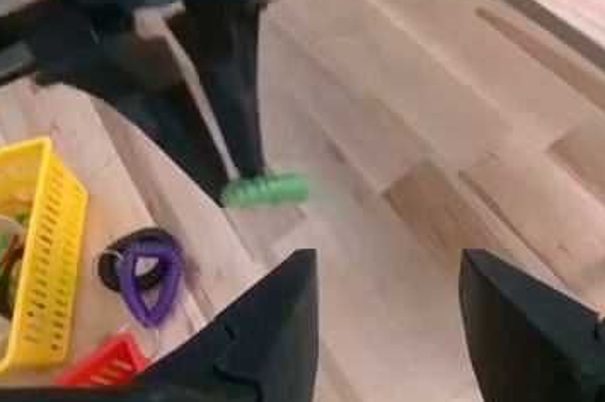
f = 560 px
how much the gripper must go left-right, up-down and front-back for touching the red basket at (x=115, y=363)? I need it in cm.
13 cm left, 14 cm down and 14 cm forward

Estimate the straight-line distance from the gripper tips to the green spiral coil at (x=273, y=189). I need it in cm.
11 cm

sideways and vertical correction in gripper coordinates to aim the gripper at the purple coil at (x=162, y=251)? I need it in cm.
13 cm left and 11 cm down

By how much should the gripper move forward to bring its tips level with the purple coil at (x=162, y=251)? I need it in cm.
22 cm

